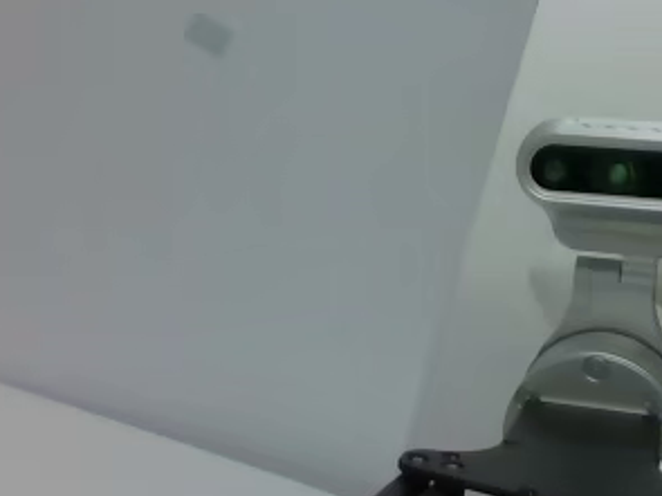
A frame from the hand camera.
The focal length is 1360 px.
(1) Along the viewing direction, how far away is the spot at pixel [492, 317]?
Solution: About 146.7 centimetres from the camera.
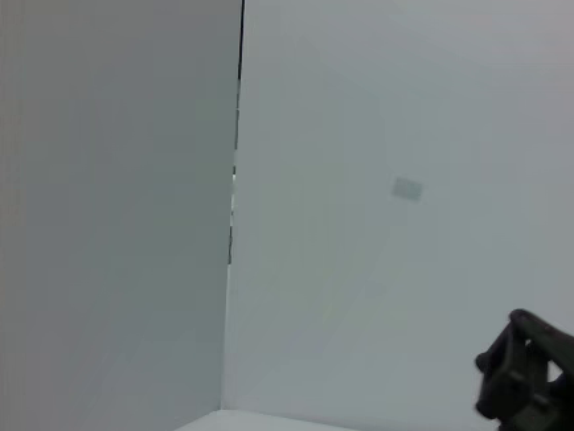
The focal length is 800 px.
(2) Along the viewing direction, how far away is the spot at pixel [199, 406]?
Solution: About 88.5 centimetres from the camera.
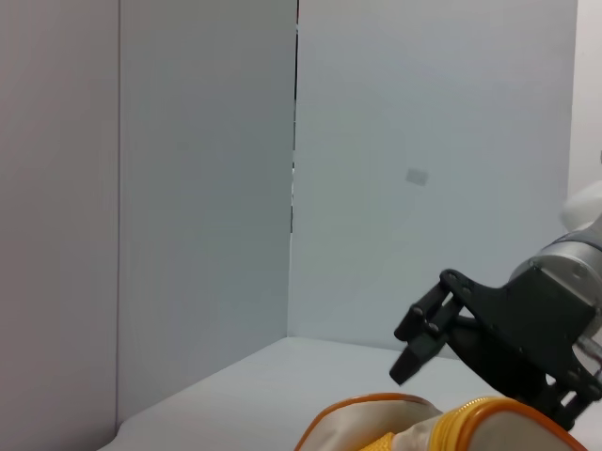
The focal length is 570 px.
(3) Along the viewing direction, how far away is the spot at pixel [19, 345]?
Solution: About 46.6 centimetres from the camera.
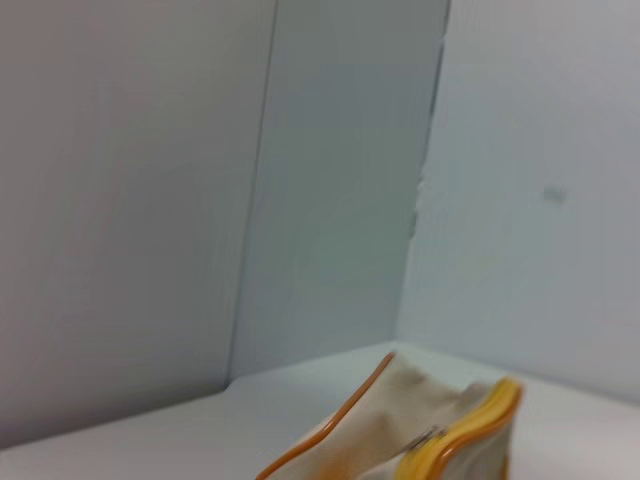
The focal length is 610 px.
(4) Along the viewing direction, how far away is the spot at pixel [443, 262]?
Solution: About 95.0 centimetres from the camera.
